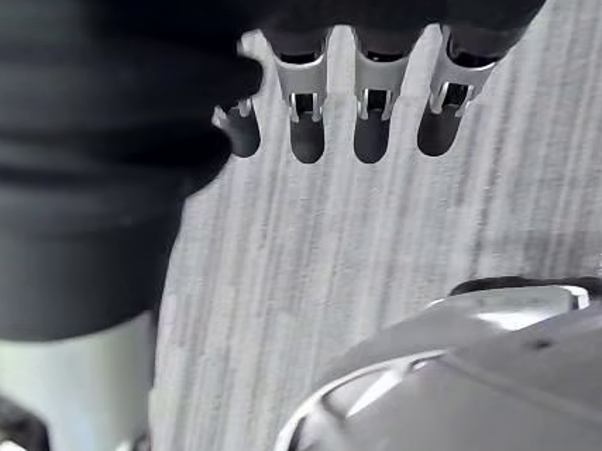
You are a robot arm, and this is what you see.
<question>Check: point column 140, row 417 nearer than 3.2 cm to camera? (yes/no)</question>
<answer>no</answer>
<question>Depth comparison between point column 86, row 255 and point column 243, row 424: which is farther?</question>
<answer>point column 243, row 424</answer>
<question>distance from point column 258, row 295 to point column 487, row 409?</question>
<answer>roughly 58.7 cm</answer>
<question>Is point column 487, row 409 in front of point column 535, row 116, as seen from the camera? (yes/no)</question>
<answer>yes</answer>
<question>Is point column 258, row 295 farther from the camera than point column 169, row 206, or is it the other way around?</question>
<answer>point column 258, row 295</answer>
